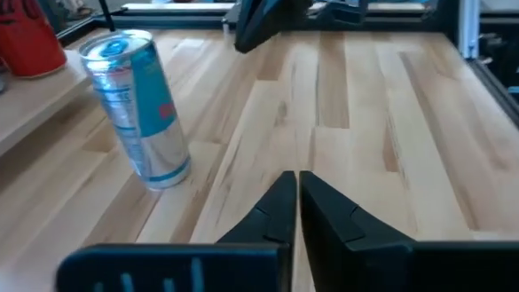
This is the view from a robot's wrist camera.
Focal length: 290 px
how far is the red can near <23, 38> off the gripper centerline, left or right (cm)?
Answer: left: 30.4 centimeters
How far do you have to raise or lower the gripper, in its own frame, to point straight at the red can near <23, 38> (cm)?
Answer: up: 4.8 centimeters
